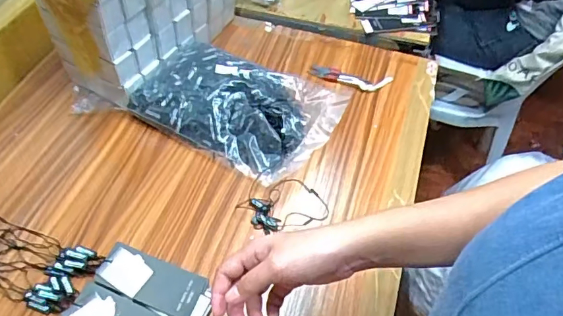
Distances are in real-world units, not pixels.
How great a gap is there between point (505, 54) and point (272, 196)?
94.5 centimetres

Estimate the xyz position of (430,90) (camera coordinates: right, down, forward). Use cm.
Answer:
(23.4, -10.7, 73.3)

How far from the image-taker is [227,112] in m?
0.631

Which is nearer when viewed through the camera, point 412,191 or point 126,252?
point 126,252

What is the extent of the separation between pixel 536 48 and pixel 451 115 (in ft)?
0.943

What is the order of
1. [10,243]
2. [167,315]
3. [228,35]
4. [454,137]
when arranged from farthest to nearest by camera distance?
[454,137] → [228,35] → [10,243] → [167,315]

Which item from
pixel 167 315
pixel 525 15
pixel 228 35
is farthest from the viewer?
pixel 525 15

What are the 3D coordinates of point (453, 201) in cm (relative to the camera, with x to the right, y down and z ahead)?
(14.6, 3.7, 39.4)

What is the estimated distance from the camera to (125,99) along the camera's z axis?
25.71 inches

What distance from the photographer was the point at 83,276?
0.509m

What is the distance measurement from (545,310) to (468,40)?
117.8cm

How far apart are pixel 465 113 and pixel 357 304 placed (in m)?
1.034

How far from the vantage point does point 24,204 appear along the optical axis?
567 mm

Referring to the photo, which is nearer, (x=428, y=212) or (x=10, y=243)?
(x=428, y=212)

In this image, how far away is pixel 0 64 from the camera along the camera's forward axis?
68.8 centimetres

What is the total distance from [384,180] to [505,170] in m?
0.682

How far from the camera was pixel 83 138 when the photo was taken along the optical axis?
2.110 ft

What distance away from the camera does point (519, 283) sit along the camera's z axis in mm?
212

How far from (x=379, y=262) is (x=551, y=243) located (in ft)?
0.633

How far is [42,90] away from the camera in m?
0.685

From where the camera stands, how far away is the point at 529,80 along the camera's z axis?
1201 mm

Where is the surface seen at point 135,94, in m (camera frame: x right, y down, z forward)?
(-0.208, -0.090, 0.650)

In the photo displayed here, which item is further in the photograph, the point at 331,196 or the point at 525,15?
the point at 525,15
